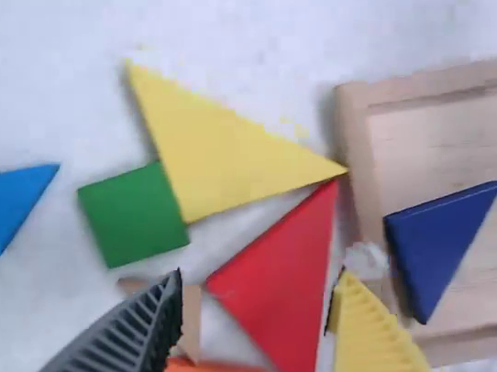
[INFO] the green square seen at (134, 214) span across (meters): 0.036
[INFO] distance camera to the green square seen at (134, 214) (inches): 6.6
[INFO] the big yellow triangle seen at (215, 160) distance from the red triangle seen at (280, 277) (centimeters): 5.5
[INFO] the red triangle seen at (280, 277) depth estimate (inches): 6.7
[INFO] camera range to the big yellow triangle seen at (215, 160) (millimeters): 166
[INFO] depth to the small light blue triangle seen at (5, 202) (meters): 0.165
